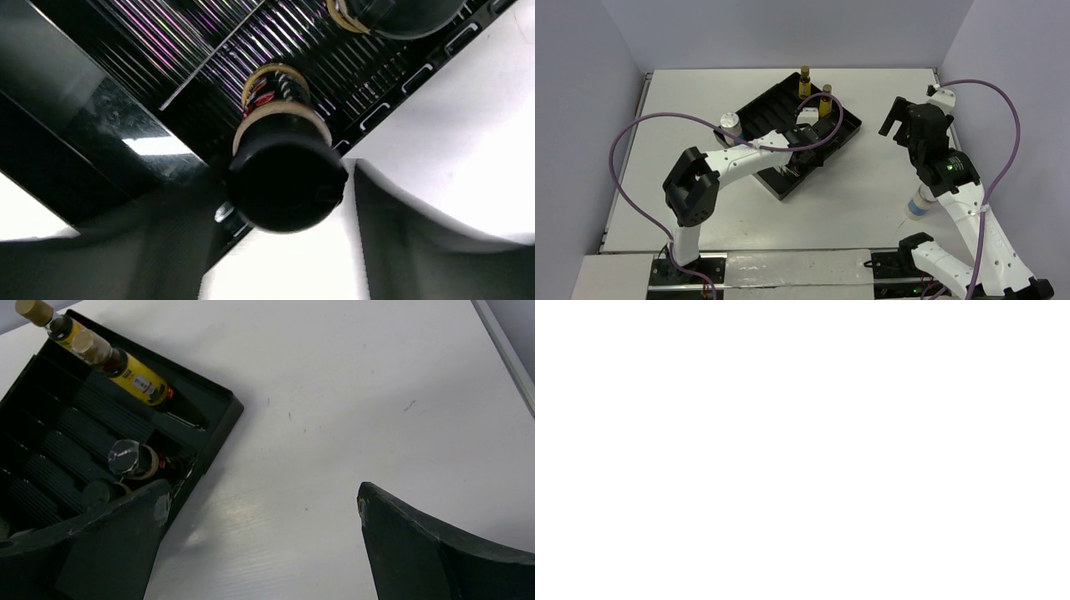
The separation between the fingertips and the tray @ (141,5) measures thirteen centimetres.
